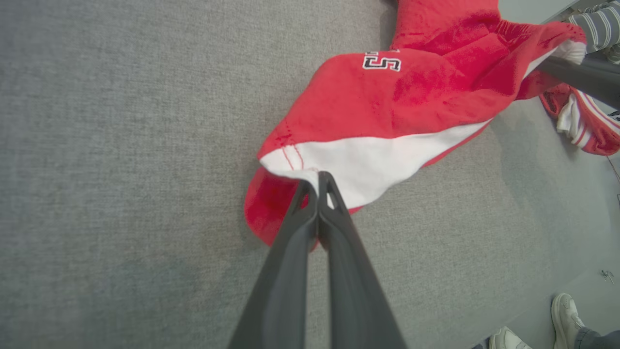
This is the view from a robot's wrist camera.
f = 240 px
Input: Which sits in front relative to the camera, the spot at column 193, row 219 or the spot at column 435, row 202?
A) the spot at column 435, row 202
B) the spot at column 193, row 219
Output: B) the spot at column 193, row 219
Input: Along the viewing direction, how far away is the spot at column 213, row 196?
A) 240 mm
B) 511 mm
C) 113 mm
Output: C) 113 mm
Input: The spot at column 106, row 229 — depth?
A) 92 mm
B) 57 mm
Output: A) 92 mm
Input: I need to know: is the spot at column 166, row 204 over 50 mm from the camera?
A) No
B) Yes
Output: B) Yes
Input: What distance separates the spot at column 435, row 202 from the spot at column 106, row 229?
A) 96 mm
B) 197 mm
C) 403 mm
Output: B) 197 mm
Input: What's the range from the camera to the spot at column 496, row 213?
A) 104 mm
B) 51 mm
C) 213 mm
D) 25 mm
Output: C) 213 mm
Input: For this image, determine the depth of the spot at column 59, row 332.
A) 41 mm
B) 79 mm
Output: B) 79 mm
